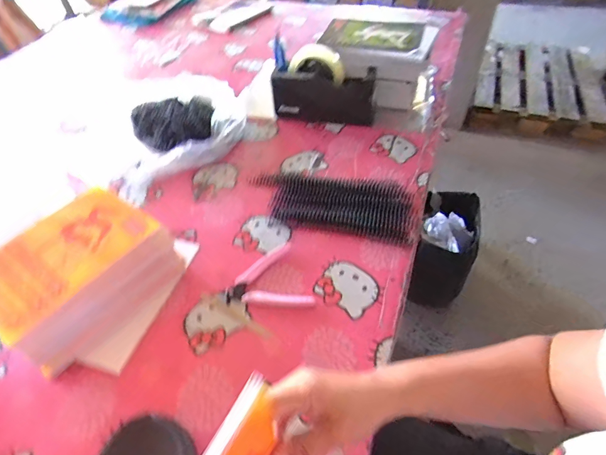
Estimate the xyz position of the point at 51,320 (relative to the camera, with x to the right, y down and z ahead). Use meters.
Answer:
(-0.270, 0.099, 0.395)

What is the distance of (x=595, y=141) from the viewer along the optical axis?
201.2cm

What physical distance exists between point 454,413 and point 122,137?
0.693m

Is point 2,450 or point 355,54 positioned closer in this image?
point 2,450

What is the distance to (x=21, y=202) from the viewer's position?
25.55 inches

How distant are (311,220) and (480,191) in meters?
1.293

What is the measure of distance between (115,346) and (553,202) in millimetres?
1637

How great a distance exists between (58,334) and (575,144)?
2.471 m

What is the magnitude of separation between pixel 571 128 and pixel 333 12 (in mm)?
1585

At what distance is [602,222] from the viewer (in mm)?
1441

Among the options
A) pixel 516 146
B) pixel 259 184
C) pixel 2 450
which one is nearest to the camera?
pixel 2 450

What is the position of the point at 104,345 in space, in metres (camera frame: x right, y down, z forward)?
(-0.229, 0.136, 0.424)

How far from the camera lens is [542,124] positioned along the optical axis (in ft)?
6.717

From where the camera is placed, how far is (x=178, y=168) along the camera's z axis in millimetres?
631

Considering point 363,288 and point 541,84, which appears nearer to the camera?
point 363,288

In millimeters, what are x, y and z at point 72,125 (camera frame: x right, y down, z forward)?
(-528, -234, 844)

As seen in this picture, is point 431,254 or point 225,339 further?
point 431,254

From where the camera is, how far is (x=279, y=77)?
2.335 feet

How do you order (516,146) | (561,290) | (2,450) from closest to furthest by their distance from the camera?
(2,450)
(561,290)
(516,146)

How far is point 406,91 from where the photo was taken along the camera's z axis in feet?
2.396

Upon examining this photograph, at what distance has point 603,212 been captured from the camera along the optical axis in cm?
143.2

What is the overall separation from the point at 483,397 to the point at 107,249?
44.1 centimetres

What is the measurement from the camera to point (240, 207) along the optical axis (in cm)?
59.9
